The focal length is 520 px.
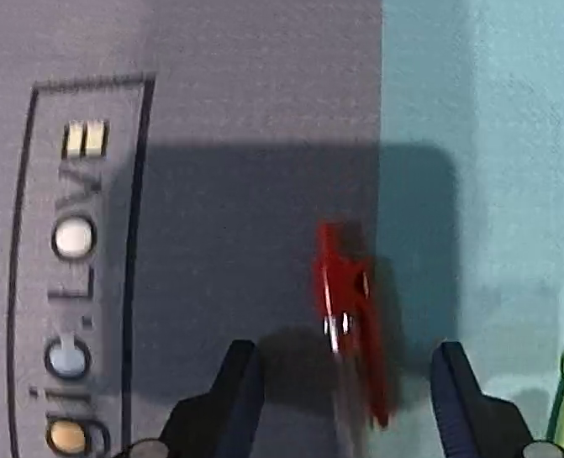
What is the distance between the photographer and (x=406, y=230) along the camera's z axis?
0.401 ft

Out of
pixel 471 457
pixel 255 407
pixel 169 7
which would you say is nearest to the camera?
pixel 471 457

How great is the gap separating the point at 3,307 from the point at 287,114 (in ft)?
0.301

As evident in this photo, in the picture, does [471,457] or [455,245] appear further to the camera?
[455,245]

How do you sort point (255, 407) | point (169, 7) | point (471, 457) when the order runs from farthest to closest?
point (169, 7), point (255, 407), point (471, 457)

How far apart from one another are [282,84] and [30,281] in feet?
0.275

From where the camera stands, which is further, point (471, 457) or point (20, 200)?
point (20, 200)

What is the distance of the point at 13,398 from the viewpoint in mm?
122

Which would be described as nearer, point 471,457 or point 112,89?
point 471,457

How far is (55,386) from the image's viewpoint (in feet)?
0.400

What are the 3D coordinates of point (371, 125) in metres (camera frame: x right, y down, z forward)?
(0.022, -0.026, 0.125)

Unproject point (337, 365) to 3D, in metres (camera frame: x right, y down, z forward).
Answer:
(0.013, 0.032, 0.117)

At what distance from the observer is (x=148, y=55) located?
0.427 ft

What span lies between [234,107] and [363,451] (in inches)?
3.55

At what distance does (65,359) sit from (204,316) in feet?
0.131

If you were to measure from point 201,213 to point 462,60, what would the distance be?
0.259ft

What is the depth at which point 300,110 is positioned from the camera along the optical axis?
0.127m

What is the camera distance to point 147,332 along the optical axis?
123 millimetres

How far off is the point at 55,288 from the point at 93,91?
2.07 inches

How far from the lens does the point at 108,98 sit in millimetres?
129

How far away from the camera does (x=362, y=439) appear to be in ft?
0.377

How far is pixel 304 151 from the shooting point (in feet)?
0.412

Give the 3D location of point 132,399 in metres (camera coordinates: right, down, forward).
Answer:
(-0.038, 0.042, 0.121)
